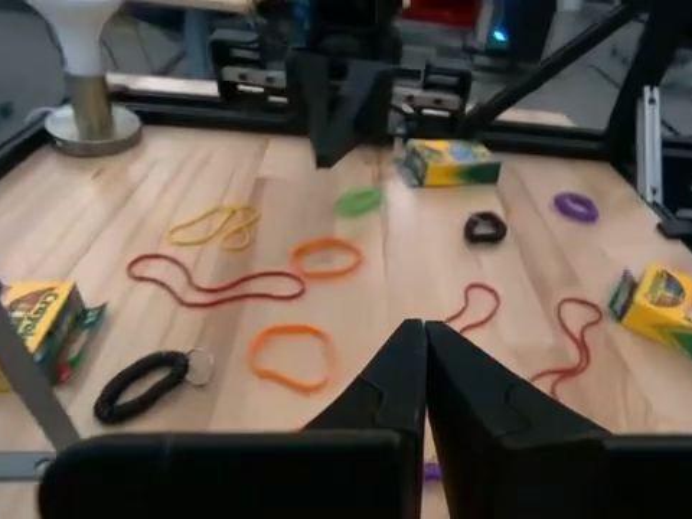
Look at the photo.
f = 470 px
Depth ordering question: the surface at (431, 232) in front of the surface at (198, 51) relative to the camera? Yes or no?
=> Yes.
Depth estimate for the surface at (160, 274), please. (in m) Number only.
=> 0.40
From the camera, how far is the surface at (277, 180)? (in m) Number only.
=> 0.53
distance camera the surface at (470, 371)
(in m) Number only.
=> 0.08
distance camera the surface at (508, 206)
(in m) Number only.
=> 0.52
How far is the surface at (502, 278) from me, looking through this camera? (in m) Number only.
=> 0.41
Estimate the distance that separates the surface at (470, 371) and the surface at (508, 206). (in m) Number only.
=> 0.47
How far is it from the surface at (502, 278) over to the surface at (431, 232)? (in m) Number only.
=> 0.09
